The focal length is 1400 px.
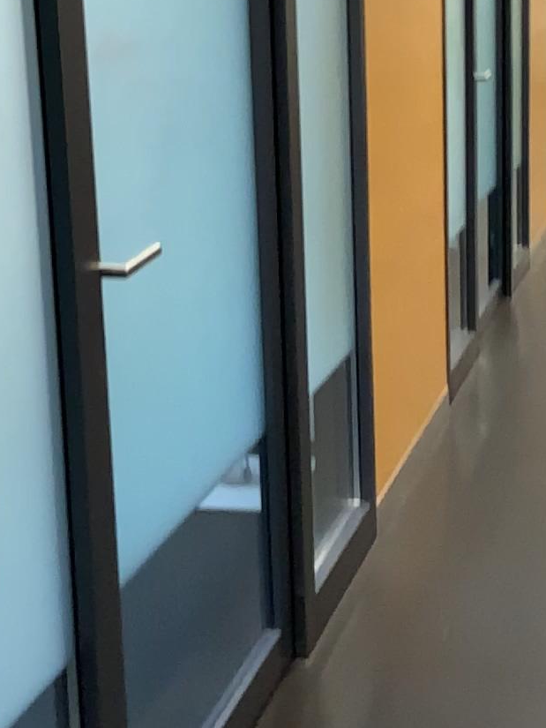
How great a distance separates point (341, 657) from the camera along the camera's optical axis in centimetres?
296

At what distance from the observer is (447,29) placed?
14.0ft

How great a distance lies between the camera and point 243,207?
8.68ft

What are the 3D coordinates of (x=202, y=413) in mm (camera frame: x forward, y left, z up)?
(2526, 125, -87)

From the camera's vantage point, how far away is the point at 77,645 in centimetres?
194

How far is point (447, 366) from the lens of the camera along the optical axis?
464 cm

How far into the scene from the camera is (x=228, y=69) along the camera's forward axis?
253 centimetres

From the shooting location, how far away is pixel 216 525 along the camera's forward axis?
3627 mm

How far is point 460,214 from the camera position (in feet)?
15.1

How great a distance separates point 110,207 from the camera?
2.02 meters
